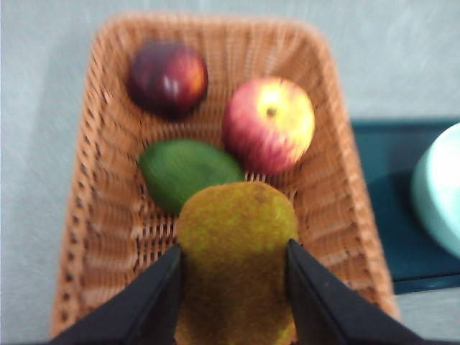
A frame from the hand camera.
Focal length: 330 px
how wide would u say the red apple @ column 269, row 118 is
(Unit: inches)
About 2.6 inches, judging by the image.
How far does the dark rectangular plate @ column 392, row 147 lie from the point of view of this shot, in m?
0.330 meters or so.
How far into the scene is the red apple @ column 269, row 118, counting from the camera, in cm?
The depth is 23.6 centimeters.
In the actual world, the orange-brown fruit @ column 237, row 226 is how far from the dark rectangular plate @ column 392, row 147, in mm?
Roughly 273 millimeters.
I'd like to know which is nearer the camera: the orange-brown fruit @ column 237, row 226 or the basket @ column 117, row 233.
The orange-brown fruit sits closer.
